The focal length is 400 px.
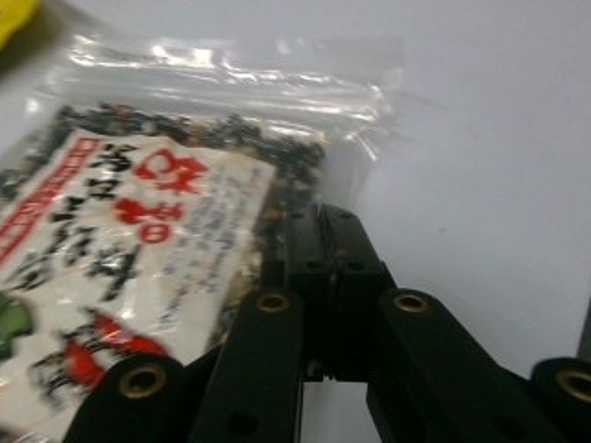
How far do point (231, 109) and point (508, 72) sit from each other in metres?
0.15

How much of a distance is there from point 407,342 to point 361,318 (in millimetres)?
18

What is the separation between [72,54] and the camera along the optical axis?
0.809ft

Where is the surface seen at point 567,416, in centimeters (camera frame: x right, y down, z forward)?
(3.6, 2.6, 5.4)

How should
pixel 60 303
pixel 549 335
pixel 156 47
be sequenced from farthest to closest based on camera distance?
pixel 156 47 → pixel 549 335 → pixel 60 303

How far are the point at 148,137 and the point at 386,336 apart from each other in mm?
149

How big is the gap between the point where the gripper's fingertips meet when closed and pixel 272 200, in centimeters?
5.1

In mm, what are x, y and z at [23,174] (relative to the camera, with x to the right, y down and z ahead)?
(-120, -21, 169)

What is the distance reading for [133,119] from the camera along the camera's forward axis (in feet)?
0.63

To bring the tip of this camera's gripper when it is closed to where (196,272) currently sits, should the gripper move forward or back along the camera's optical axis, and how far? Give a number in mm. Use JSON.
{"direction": "forward", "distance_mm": 22}

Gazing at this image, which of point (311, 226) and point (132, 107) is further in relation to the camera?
point (132, 107)

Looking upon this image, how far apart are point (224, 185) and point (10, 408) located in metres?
0.10

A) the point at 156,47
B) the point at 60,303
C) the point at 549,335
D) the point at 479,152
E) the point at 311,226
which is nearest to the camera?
the point at 311,226

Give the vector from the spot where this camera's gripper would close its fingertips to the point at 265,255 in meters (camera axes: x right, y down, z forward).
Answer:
(-0.015, 0.004, 0.030)

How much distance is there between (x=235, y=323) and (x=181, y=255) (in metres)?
0.08

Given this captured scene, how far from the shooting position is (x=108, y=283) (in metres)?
0.13

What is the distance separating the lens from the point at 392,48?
9.29 inches

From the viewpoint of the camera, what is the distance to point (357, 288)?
80 mm

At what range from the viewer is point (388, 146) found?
0.649 feet

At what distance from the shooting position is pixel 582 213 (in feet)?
0.57

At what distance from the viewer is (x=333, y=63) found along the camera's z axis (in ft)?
0.76

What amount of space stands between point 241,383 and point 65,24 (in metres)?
0.30

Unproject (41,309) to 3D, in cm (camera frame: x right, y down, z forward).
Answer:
(-8.2, 2.8, 12.5)

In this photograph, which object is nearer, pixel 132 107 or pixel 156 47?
pixel 132 107

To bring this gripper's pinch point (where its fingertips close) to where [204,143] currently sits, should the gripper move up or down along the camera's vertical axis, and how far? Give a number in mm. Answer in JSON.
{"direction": "up", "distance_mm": 44}

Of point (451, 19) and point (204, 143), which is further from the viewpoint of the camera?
point (451, 19)

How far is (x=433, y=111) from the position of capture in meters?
0.21
